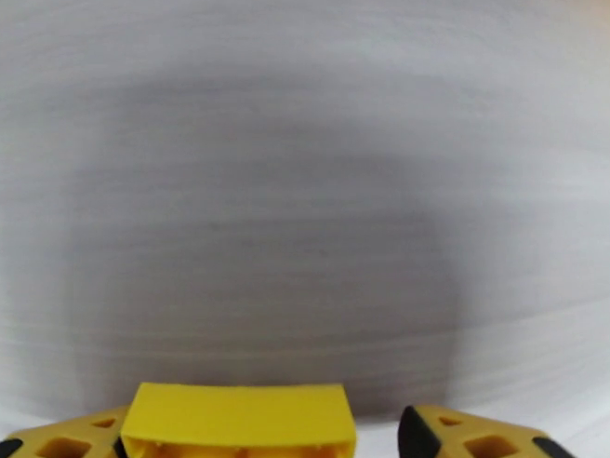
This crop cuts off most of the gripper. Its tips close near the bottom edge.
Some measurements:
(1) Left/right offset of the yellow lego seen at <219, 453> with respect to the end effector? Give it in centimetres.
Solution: left 1.1 cm
